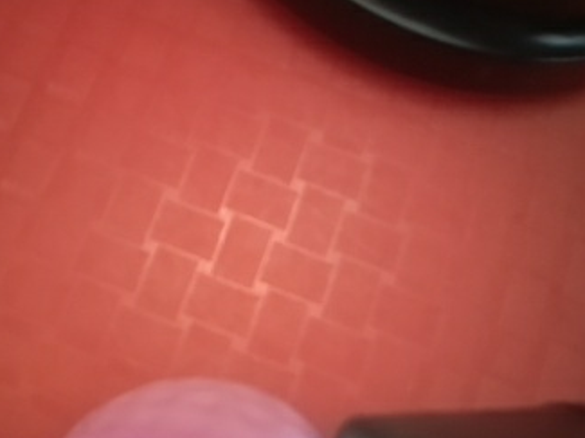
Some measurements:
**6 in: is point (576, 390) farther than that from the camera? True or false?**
false

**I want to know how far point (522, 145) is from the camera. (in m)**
0.102 m

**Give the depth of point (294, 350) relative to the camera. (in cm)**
8.3 cm

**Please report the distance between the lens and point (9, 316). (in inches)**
3.0 in

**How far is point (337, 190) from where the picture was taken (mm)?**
92 mm

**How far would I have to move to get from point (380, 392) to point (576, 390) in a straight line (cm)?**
3.0 cm

